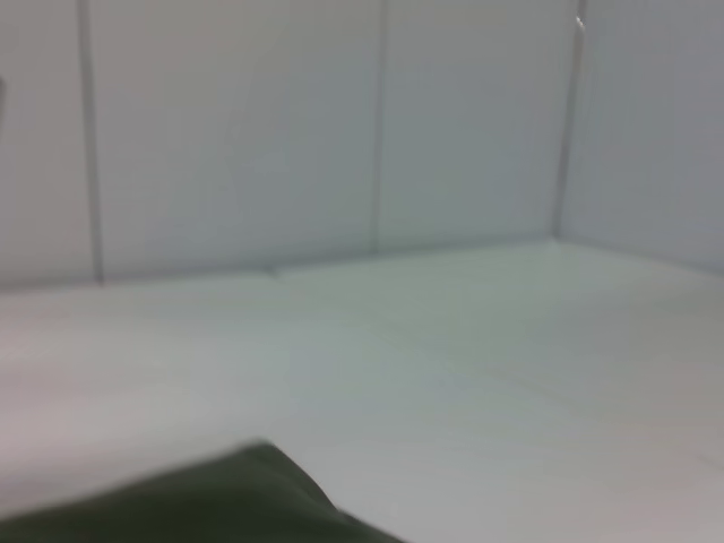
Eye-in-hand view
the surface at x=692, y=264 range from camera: 100 cm
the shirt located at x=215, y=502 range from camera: 33 cm
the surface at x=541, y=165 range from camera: 113 cm
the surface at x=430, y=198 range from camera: 102 cm
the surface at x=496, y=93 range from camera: 104 cm
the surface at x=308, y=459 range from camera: 39 cm
